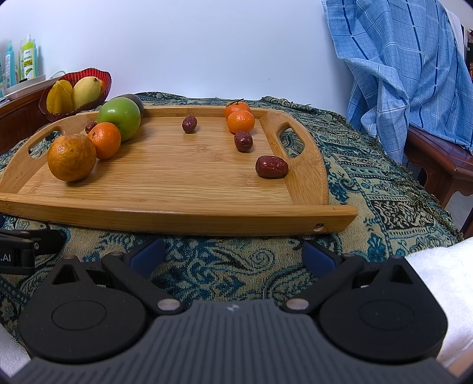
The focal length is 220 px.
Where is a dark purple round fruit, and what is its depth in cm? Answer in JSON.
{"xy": [244, 140], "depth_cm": 23.7}
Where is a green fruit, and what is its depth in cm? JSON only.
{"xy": [120, 111], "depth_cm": 22.4}
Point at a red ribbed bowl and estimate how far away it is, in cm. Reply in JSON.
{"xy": [73, 78], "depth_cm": 47.4}
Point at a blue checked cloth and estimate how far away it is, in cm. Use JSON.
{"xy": [398, 48], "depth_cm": 40.3}
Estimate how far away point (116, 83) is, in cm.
60.9
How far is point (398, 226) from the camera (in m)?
0.175
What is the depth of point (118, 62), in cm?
57.0
